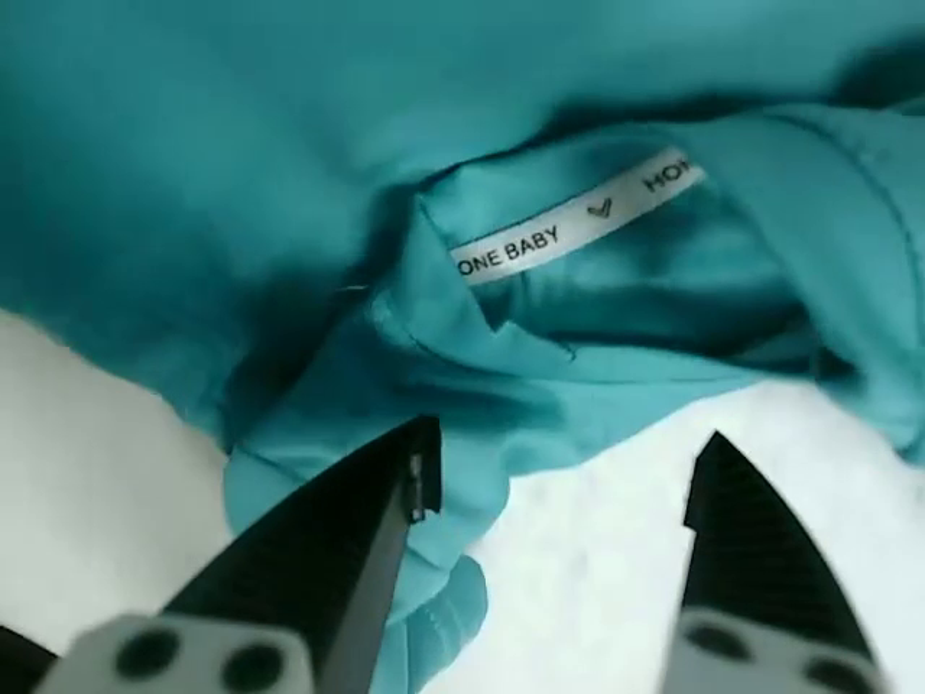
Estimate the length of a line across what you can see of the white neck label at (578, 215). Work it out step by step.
Actual size ≈ 1.1 cm
Opposite edges: (571, 199), (591, 242)
Size in the image = √((591 - 571)² + (242 - 199)²) = 47 px
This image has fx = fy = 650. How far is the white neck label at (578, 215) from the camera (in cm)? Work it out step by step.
Depth = focal length · actual size / size in the image = 650 · 1.1 / 47 = 15.2 cm
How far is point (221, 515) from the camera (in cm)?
19.4
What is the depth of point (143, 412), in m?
0.178
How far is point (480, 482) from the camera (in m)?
0.162
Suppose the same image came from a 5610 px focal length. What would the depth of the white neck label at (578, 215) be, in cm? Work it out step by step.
Depth = focal length · actual size / size in the image = 5610 · 1.1 / 47 = 131.3 cm
